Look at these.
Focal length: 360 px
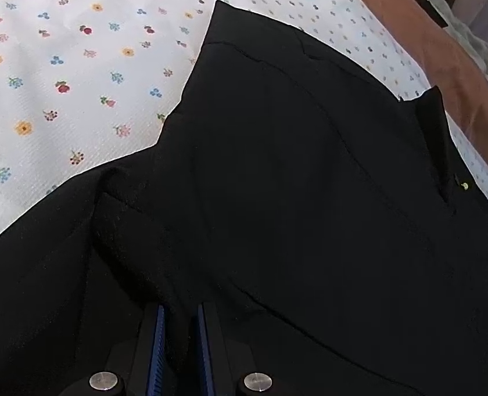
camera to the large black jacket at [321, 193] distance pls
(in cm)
Its depth is about 18.6 cm.
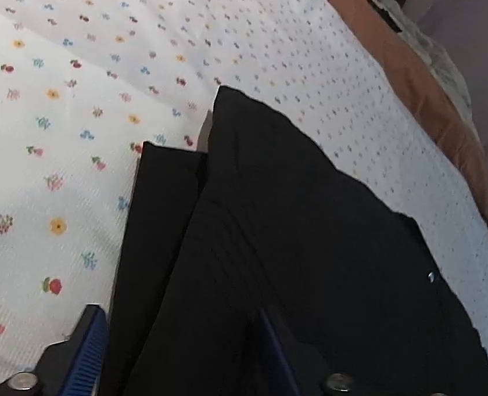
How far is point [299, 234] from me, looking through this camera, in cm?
About 21.0 cm from the camera.
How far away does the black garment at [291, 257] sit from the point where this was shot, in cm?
Depth: 19.7 cm.
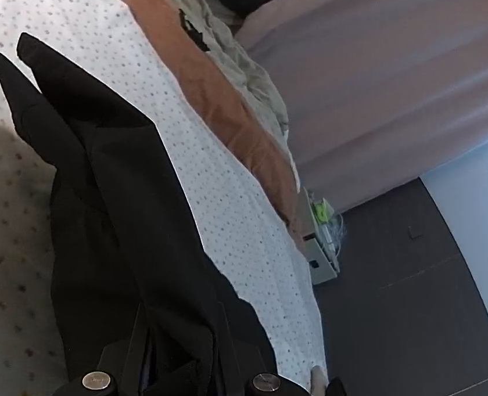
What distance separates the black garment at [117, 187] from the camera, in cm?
It's 11.1 cm away.
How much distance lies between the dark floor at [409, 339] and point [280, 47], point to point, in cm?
roughly 150.5 cm
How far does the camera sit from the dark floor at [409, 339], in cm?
I'd estimate 153.4 cm.
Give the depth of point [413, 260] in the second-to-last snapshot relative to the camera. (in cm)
Depth: 31.8 cm.
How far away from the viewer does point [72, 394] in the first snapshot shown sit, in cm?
Looks like 6.4 cm.
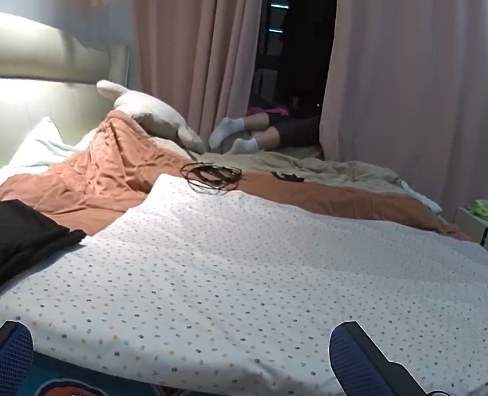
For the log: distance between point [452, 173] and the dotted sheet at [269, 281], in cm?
Roughly 174.5 cm in a straight line.
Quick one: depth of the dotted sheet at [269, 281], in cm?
The camera is 68.3 cm from the dotted sheet at [269, 281].
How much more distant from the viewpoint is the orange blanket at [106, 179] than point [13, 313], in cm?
Around 73.4 cm, I think.
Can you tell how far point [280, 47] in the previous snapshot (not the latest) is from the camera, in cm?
I'd estimate 154.3 cm.
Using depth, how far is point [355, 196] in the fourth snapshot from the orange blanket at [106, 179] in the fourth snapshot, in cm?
Roughly 88.1 cm.
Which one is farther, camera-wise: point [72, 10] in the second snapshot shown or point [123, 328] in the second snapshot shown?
I think point [72, 10] in the second snapshot shown.
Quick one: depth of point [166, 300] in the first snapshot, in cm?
11.0 cm from the camera.
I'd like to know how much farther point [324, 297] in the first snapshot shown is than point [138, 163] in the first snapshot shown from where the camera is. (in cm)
Just about 2.9 cm.
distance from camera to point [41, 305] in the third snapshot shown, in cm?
About 24.5 cm.
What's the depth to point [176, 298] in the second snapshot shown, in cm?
Approximately 13.8 cm.
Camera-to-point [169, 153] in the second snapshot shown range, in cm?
Roughly 17.9 cm from the viewpoint.
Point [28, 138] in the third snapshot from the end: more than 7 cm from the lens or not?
yes
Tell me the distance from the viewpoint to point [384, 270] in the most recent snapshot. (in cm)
I'd say 84.2 cm.
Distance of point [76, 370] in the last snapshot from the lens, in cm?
About 45.5 cm from the camera.
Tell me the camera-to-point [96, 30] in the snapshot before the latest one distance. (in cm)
Approximately 56.1 cm.
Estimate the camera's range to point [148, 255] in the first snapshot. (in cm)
11.4 cm.
